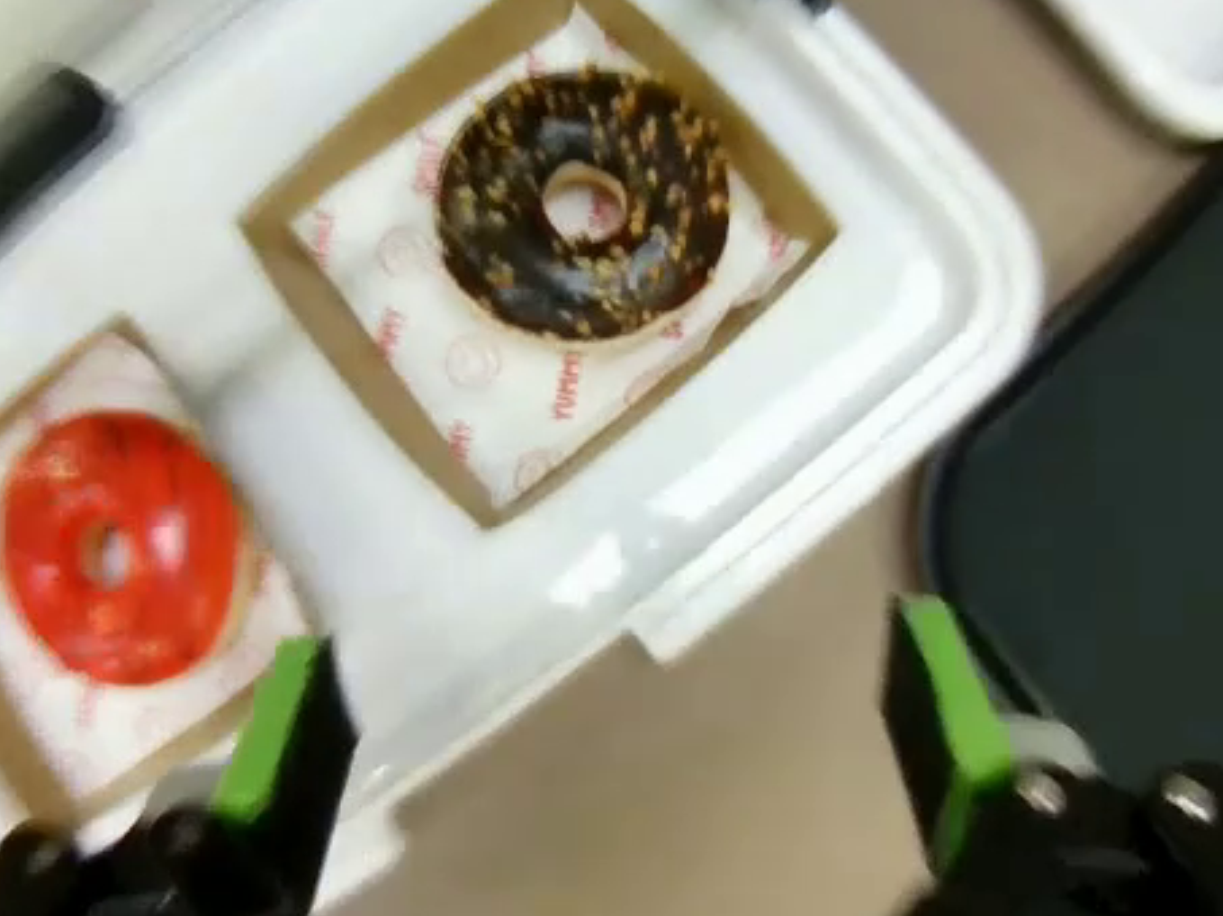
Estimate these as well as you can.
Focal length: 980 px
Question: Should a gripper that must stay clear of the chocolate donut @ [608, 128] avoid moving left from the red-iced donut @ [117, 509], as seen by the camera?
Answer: no

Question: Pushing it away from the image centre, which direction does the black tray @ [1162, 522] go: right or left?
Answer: right

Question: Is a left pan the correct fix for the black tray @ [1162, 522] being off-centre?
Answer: no

